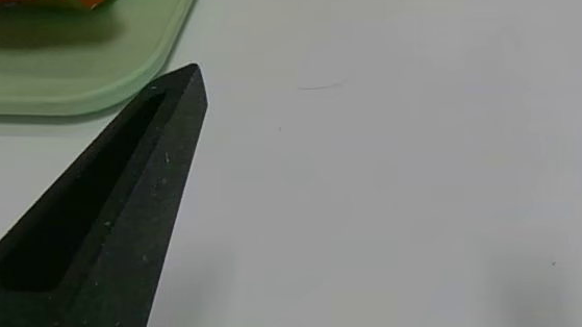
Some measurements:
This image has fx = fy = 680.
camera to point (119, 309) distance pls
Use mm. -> approximately 94 millimetres
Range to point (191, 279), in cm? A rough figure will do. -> approximately 21 centimetres
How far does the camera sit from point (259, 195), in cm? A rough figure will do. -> approximately 23 centimetres
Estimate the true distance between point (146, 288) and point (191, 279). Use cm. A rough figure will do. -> approximately 11 centimetres
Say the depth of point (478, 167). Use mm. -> approximately 230 millimetres
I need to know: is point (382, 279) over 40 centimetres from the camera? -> no
